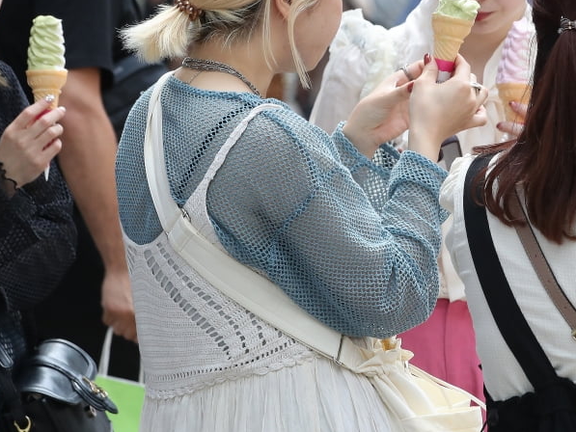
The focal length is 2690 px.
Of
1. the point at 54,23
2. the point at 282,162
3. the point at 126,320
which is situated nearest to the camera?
the point at 282,162

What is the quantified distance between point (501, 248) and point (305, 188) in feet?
1.15

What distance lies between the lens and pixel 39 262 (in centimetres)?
586

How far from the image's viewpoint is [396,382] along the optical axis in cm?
503

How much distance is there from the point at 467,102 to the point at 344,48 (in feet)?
6.04

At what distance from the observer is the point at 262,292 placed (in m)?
4.74

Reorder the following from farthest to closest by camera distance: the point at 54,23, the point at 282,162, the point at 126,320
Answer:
the point at 126,320
the point at 54,23
the point at 282,162

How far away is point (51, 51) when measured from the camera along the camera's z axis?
230 inches

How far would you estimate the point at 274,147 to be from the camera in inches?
180

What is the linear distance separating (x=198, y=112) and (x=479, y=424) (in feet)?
2.97

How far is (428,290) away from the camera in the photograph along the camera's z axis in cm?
480

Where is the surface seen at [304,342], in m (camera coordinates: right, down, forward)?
(0.03, 0.23, 4.77)

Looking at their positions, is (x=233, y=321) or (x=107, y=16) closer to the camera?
(x=233, y=321)

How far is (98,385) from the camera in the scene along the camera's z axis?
6.90 m

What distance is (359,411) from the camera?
15.8 feet

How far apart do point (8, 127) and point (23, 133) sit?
0.10 m

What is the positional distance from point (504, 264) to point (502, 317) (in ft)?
0.30

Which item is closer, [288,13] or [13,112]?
[288,13]

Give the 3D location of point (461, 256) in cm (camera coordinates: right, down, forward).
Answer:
(30, 7, 471)

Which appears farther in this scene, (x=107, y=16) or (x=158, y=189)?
(x=107, y=16)

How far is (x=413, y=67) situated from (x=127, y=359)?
111 inches

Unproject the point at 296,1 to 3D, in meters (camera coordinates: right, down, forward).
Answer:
(0.02, -0.39, 4.83)

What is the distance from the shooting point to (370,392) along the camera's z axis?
4904 mm
